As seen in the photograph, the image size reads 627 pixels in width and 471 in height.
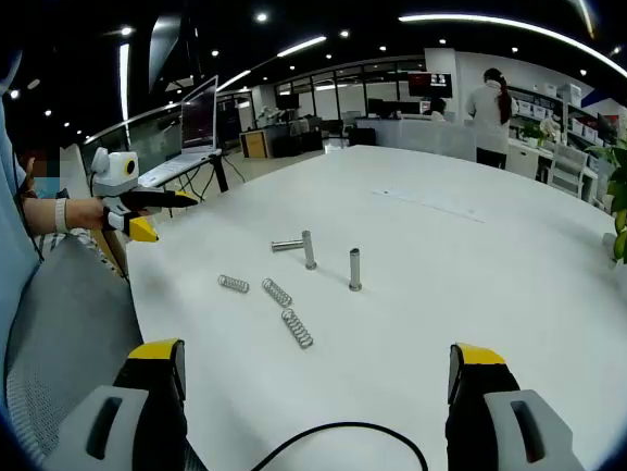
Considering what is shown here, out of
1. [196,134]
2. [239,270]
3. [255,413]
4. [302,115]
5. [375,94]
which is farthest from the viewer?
[302,115]

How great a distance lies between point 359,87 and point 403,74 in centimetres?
121.7

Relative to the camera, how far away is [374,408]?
15.3cm

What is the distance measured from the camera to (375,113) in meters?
4.68

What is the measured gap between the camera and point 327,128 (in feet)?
17.44

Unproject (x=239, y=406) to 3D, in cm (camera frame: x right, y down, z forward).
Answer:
(-7.0, 15.9, 16.4)

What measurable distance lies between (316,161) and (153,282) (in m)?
0.77

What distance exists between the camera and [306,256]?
32.4 cm

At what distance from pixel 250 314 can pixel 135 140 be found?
6439 millimetres

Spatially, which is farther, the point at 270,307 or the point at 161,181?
the point at 161,181

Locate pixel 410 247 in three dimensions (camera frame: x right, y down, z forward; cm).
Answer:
(15.5, 1.8, 34.7)

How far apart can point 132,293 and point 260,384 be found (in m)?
0.33

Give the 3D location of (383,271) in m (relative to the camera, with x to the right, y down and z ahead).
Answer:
(0.097, 0.049, 0.308)

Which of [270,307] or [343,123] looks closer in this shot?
[270,307]

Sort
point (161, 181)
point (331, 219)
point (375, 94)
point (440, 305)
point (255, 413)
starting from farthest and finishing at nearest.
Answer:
point (375, 94), point (161, 181), point (331, 219), point (440, 305), point (255, 413)

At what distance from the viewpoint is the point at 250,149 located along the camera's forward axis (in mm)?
4996

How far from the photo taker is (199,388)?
0.18 m

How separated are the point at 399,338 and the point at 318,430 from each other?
0.12 m

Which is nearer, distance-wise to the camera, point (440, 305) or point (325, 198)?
point (440, 305)

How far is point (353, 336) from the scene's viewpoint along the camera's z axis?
0.23 metres

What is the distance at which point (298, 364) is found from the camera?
203 mm

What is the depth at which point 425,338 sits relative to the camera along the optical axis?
0.20 meters

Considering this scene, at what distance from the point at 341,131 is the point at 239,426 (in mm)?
5753
